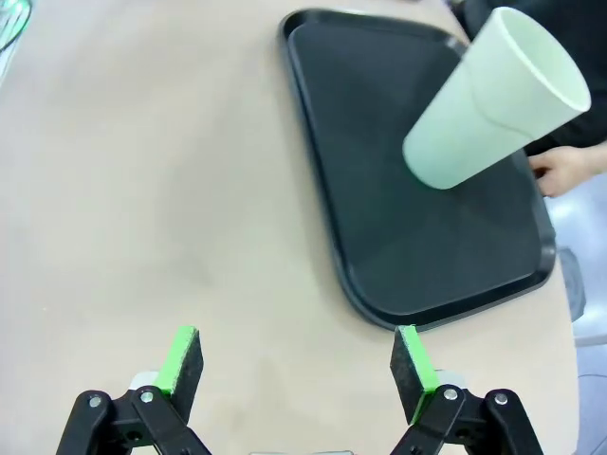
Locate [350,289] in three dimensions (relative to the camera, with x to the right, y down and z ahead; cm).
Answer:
(3.3, 3.9, 24.5)

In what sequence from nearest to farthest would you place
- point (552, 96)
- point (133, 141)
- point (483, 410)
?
point (483, 410) → point (552, 96) → point (133, 141)

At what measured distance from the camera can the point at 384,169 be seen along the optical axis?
0.967ft

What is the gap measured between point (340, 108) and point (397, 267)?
155 millimetres

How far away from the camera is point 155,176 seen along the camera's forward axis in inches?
9.99

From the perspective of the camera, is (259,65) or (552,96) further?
(259,65)

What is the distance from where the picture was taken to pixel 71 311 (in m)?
0.21

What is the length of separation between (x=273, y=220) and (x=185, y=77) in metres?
0.16

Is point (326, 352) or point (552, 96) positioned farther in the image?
point (326, 352)

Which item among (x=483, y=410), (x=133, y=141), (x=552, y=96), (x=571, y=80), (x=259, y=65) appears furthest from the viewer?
(x=259, y=65)

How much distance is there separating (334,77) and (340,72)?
0.01 meters

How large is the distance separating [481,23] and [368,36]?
24.9 cm

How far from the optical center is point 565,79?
0.18 meters

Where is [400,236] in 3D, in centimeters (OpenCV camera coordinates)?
(8.0, 0.1, 27.8)

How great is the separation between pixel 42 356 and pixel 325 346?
22.3 cm

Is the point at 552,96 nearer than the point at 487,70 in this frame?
Yes

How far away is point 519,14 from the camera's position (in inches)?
6.71

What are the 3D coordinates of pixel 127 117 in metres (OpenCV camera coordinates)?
(-0.157, -0.105, 0.262)

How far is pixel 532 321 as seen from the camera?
0.29m

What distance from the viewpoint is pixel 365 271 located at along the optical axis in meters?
0.26

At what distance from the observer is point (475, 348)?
26.7 centimetres

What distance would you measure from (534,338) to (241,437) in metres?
0.29

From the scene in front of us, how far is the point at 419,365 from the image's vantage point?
0.10 metres
